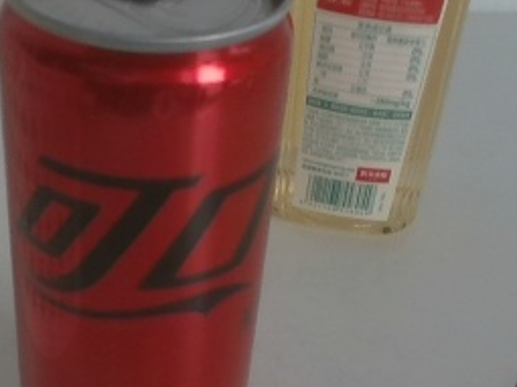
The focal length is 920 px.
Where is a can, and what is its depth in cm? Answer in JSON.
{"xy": [142, 231], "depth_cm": 16.8}
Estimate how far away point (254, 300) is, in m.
0.205
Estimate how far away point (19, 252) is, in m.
0.186
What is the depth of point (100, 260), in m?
0.172
